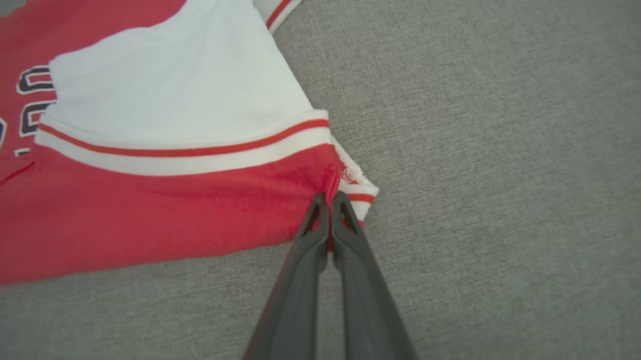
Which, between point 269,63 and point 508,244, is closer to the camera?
point 508,244

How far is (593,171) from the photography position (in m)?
0.114

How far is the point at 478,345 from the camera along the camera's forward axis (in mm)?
102

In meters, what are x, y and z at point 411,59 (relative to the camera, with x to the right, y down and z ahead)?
(0.051, -0.066, 0.136)

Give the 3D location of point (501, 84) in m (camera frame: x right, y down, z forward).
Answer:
(0.096, -0.050, 0.128)

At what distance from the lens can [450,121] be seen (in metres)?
0.125

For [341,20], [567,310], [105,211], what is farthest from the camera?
[341,20]

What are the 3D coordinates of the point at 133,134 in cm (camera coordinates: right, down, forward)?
(-10.2, -2.5, 13.3)

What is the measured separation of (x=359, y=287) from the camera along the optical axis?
0.063 meters

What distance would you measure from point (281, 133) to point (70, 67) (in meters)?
0.150

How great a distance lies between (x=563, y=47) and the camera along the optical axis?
0.436 ft

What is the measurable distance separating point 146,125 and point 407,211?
0.145 meters

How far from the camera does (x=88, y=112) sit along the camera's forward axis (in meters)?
0.139

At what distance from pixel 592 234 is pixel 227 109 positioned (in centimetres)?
18.7

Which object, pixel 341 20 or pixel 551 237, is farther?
pixel 341 20

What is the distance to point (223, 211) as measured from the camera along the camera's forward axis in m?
0.122

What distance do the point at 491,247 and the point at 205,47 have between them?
0.183 metres

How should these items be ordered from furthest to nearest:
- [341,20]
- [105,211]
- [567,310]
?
1. [341,20]
2. [105,211]
3. [567,310]

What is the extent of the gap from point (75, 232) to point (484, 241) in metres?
0.203

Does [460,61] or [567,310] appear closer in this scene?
[567,310]

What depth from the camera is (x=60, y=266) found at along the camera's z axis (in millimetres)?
122

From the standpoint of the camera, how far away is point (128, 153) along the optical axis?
0.427 feet

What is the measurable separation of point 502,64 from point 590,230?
93 mm
